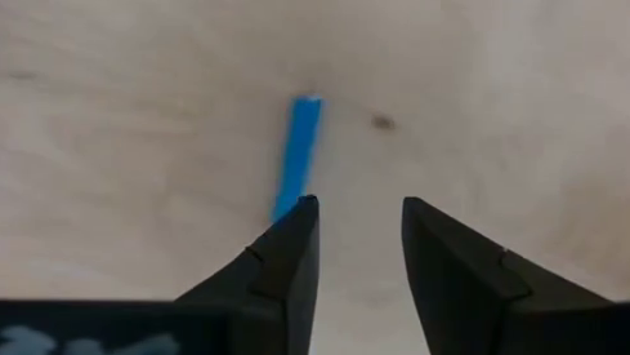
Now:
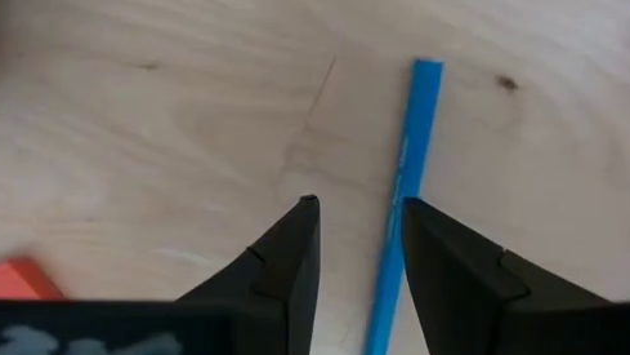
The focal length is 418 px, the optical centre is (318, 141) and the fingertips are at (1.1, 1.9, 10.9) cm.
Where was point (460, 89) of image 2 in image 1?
[338, 126]
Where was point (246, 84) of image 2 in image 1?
[126, 104]
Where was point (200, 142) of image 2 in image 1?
[76, 157]
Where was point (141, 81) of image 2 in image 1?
[13, 91]
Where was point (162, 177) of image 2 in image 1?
[35, 190]
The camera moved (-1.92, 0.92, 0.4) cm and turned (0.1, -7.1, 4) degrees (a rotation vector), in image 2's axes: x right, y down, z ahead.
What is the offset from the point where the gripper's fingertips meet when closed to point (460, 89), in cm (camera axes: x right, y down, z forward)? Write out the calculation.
Match in image 1: (338, 126)
Lens distortion: small
Without the rotation = (338, 126) rotated by (-0.1, 7.1, -4) degrees = (389, 123)
Parallax in x = 389 − 460 = -71 px
Pixels from centre = 389 − 318 = 71 px
Depth = (focal length × move right − pixels from centre × move ahead) ÷ parallax = (418 × (-1.92) − 71 × 0.4) ÷ (-71) = (-802.56 − 28.4) ÷ (-71) = -830.96 ÷ (-71) = 11.7 cm
Right of the camera = (x − centre x) × depth ÷ focal length = (460 − 318) × 11.7 ÷ 418 = 4.0 cm
Down from the camera = (y − centre y) × depth ÷ focal length = (89 − 141) × 11.7 ÷ 418 = -1.5 cm
Offset = (right, down, depth) − fingertips = (4.0, -1.5, 11.7) − (1.1, 1.9, 10.9) = (2.9, -3.4, 0.8) cm
Between the fingers? no
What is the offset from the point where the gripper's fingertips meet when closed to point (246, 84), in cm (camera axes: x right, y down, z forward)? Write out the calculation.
Match in image 1: (126, 104)
Lens distortion: small
Without the rotation = (126, 104) rotated by (-0.1, 7.1, -4) degrees = (184, 118)
Parallax in x = 184 − 246 = -62 px
Pixels from centre = 184 − 318 = -134 px
Depth = (focal length × move right − pixels from centre × move ahead) ÷ parallax = (418 × (-1.92) − (-134) × 0.4) ÷ (-62) = (-802.56 − (-53.6)) ÷ (-62) = -748.96 ÷ (-62) = 12.1 cm
Right of the camera = (x − centre x) × depth ÷ focal length = (246 − 318) × 12.1 ÷ 418 = -2.1 cm
Down from the camera = (y − centre y) × depth ÷ focal length = (84 − 141) × 12.1 ÷ 418 = -1.6 cm
Offset = (right, down, depth) − fingertips = (-2.1, -1.6, 12.1) − (1.1, 1.9, 10.9) = (-3.2, -3.5, 1.2) cm
Between the fingers? no
